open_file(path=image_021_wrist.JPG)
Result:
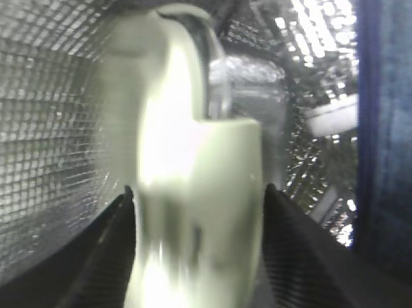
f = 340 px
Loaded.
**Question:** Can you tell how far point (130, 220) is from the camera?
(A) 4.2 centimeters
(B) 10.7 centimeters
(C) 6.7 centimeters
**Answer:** (B)

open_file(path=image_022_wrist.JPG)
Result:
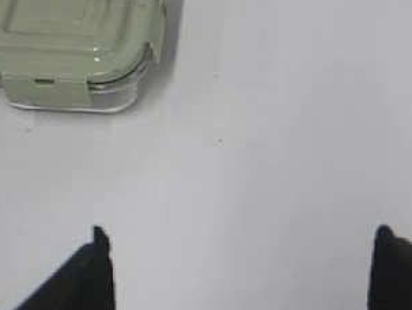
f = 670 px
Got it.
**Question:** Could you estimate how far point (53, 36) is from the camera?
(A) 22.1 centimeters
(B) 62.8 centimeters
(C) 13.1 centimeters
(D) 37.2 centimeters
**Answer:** (D)

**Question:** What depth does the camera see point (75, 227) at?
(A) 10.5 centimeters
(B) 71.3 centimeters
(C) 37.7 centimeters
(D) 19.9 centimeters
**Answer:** (C)

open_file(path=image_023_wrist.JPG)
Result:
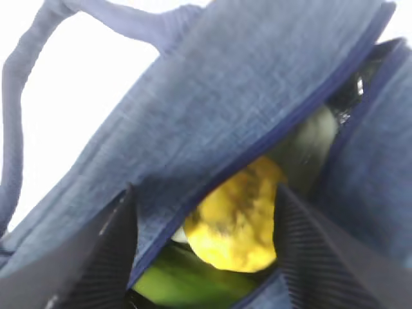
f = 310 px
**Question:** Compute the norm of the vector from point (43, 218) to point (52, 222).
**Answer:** 0.4 centimeters

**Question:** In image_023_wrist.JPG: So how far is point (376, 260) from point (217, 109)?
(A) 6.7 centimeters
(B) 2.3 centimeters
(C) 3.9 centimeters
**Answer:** (A)

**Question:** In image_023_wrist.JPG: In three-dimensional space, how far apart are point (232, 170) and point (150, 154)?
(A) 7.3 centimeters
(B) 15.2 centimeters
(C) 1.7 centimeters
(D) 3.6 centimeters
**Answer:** (D)

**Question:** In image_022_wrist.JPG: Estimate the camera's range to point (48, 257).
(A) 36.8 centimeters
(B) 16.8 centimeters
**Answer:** (A)

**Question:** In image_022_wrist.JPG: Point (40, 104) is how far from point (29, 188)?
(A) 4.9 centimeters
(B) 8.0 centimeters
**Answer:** (A)

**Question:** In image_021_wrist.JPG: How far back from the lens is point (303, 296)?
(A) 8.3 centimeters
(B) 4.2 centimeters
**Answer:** (A)

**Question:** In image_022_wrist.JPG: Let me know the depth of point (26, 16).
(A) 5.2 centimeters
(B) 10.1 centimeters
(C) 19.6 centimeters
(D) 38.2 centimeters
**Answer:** (D)

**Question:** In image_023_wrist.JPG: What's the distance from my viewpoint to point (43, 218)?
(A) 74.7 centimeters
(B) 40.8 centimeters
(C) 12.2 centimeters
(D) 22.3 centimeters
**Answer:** (C)

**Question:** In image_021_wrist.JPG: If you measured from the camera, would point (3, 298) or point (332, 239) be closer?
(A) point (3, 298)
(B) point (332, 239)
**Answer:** (A)

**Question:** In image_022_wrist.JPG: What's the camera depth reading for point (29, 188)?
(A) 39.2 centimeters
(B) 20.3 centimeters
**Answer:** (A)

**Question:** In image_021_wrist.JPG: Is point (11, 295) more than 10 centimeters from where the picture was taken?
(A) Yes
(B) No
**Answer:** (B)

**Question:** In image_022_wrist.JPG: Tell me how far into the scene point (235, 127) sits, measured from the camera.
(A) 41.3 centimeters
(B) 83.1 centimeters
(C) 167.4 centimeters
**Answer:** (A)

